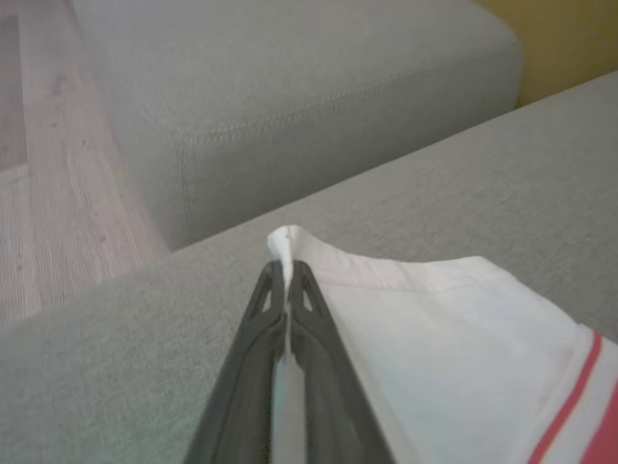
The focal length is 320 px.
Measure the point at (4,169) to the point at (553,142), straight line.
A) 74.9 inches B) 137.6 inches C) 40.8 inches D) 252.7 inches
C

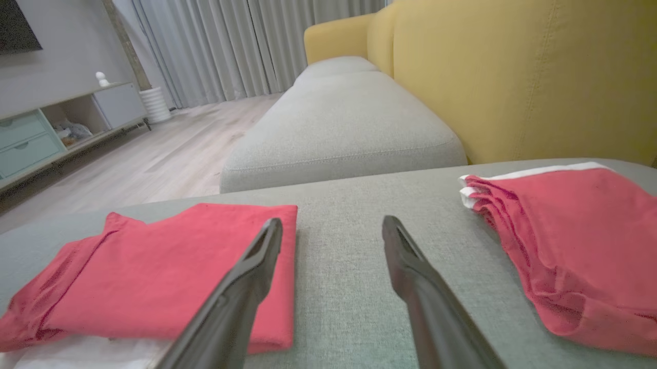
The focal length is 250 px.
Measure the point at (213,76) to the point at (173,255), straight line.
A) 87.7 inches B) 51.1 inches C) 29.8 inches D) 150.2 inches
D

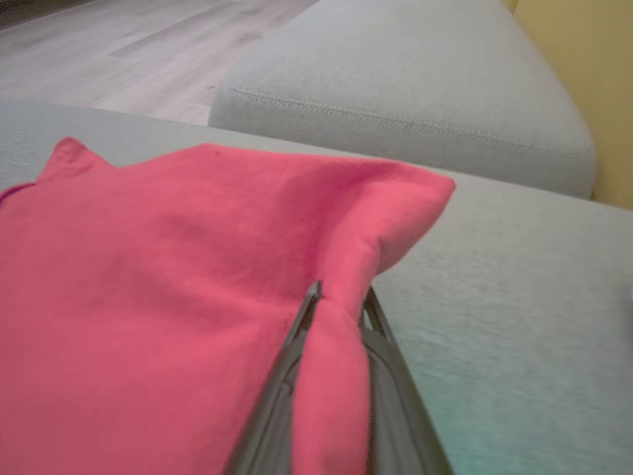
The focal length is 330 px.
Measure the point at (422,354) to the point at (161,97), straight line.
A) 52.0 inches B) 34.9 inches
A

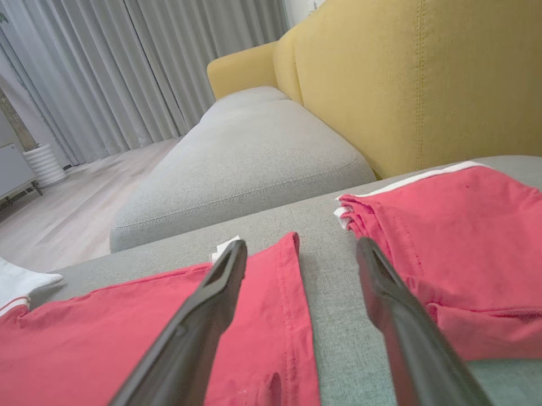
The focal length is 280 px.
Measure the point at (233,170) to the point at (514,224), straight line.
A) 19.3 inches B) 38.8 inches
A

